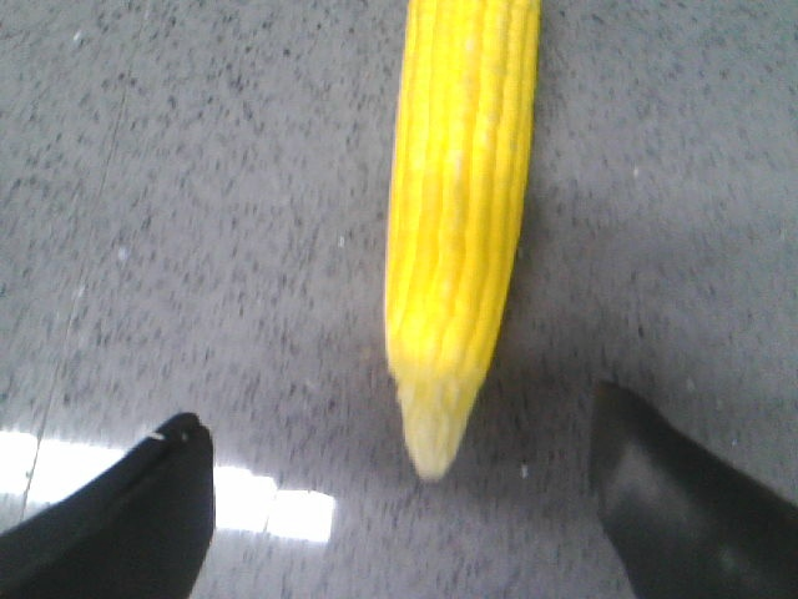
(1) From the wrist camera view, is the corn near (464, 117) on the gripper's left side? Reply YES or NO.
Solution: NO
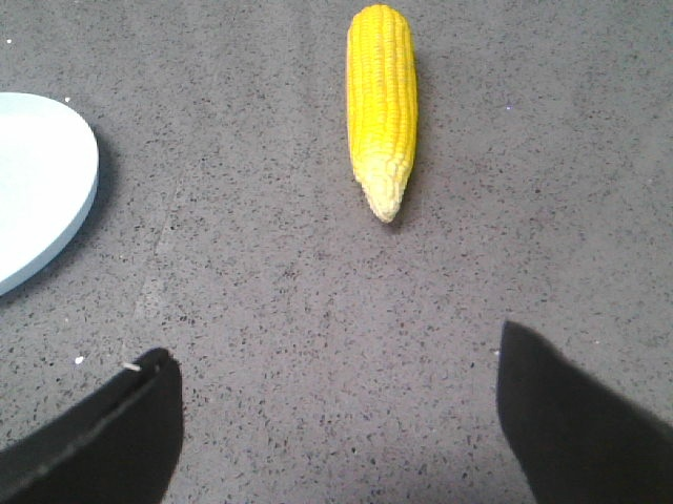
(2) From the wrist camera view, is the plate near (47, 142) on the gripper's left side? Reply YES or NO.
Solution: YES
